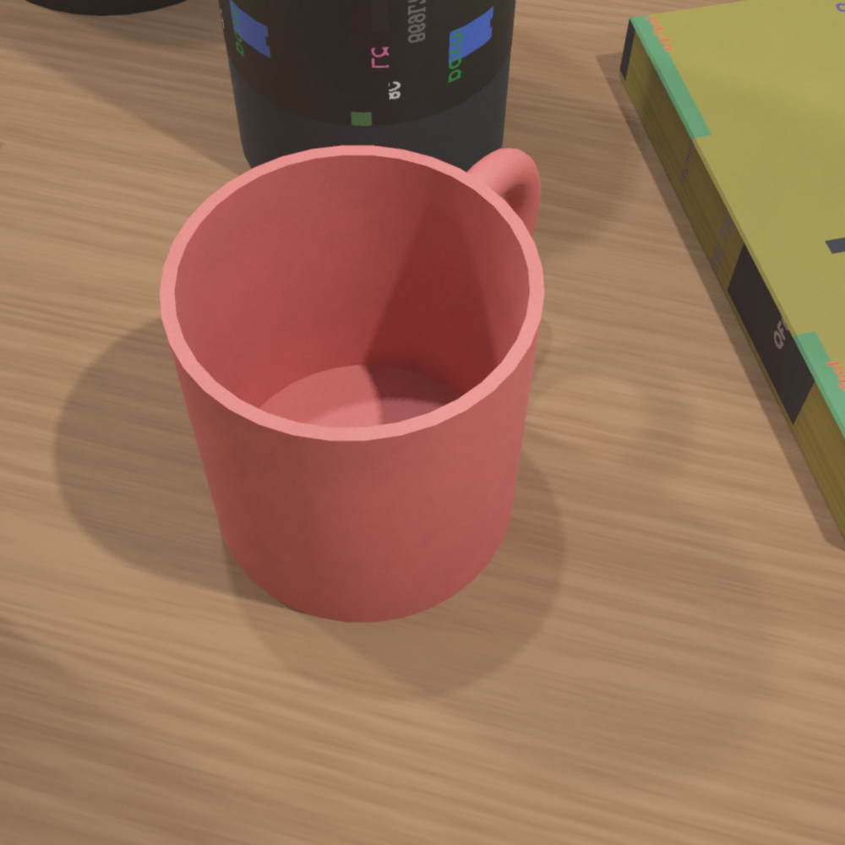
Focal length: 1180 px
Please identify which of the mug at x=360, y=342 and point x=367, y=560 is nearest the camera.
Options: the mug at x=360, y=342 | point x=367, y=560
point x=367, y=560
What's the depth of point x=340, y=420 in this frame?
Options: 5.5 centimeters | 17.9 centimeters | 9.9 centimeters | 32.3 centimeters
32.3 centimeters
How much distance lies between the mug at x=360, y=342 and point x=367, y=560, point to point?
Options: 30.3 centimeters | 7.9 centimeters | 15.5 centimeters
7.9 centimeters
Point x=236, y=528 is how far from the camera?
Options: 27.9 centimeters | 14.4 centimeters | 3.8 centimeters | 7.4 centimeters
27.9 centimeters
